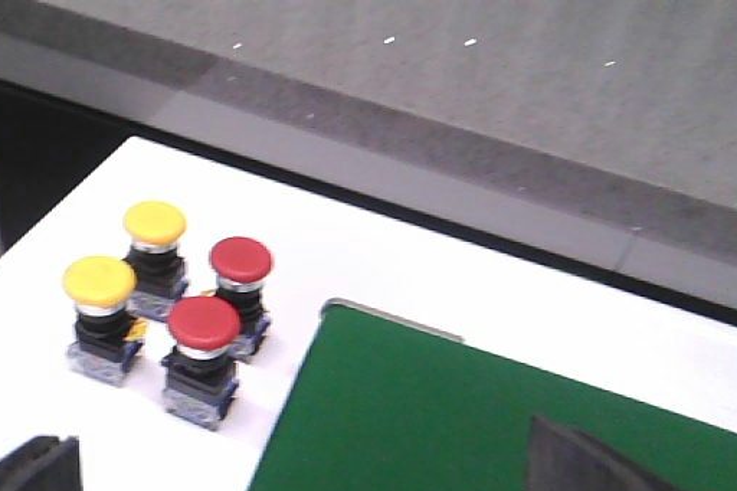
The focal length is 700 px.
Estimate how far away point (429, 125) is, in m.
0.523
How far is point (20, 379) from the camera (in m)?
0.425
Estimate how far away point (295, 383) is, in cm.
36.3
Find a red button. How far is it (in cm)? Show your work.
Location: (242, 259)
Edge pixels: (210, 259), (271, 259)
Size in the image = 271 - 210 = 61 px
Real size ≈ 3.5 cm
Depth = focal length · real size / size in the image = 700 · 3.5 / 61 = 40.2 cm
